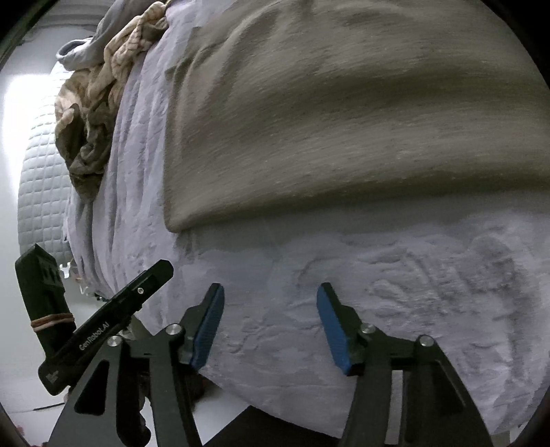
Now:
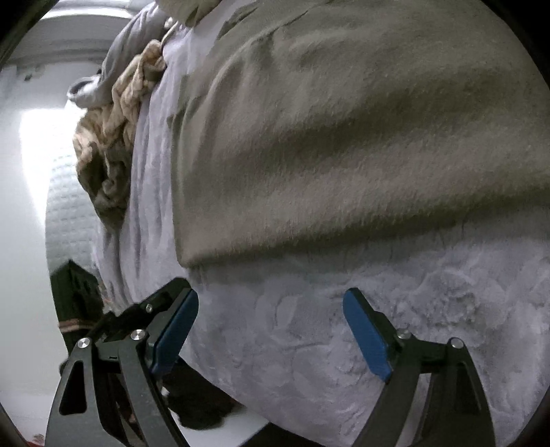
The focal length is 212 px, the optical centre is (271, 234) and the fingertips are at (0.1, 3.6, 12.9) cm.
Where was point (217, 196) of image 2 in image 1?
[229, 144]
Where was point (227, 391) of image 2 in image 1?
[215, 379]
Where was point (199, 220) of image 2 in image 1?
[201, 173]
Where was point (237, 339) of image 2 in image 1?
[235, 318]
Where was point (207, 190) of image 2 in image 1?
[215, 139]
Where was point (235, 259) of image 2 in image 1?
[247, 216]
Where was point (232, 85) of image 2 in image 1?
[262, 32]
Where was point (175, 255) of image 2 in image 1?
[160, 219]
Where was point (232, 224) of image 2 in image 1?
[250, 173]
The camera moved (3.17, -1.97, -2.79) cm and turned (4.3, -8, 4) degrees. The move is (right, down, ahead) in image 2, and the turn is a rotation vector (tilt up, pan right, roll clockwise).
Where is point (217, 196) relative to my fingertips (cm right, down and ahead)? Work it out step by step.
Match in image 1: (229, 144)
Lens distortion: small
Without the rotation = (229, 144) rotated by (-4.3, 8, -4) degrees = (255, 166)
Disparity in x = 255 - 217 = 38 px
Pixels from centre = 255 - 271 = -16 px
Depth = (focal length × move right - pixels from centre × move ahead) / disparity = (212 × 3.17 - (-16) × (-2.79)) / 38 = (672.04 - 44.64) / 38 = 627.4 / 38 = 16.5 cm
Right of the camera ≈ -4.4 cm
Down from the camera ≈ -3.1 cm
From the fingertips = (right, down, depth) - fingertips = (-4.4, -3.1, 16.5) - (0.1, 3.6, 12.9) = (-4.5, -6.7, 3.6) cm
Would the fingertips close on that exact spot? no
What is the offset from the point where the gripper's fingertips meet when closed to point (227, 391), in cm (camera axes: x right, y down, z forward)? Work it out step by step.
Match in image 1: (215, 379)
Lens distortion: too large to triangulate
Estimated depth ≈ 19.4 cm
Right of the camera ≈ -5.2 cm
Down from the camera ≈ 18.3 cm
From the fingertips = (right, down, depth) - fingertips = (-5.2, 18.3, 19.4) - (0.1, 3.6, 12.9) = (-5.3, 14.7, 6.5) cm
Would the fingertips close on that exact spot? no
